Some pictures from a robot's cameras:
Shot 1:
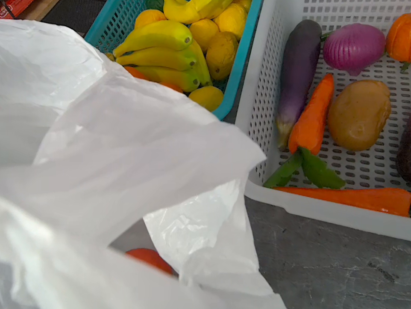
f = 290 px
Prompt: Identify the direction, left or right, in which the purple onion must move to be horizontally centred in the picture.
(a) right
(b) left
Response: b

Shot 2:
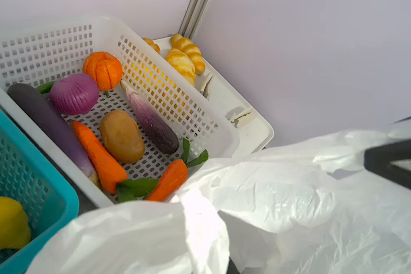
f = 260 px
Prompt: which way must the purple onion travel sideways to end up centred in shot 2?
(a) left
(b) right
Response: b

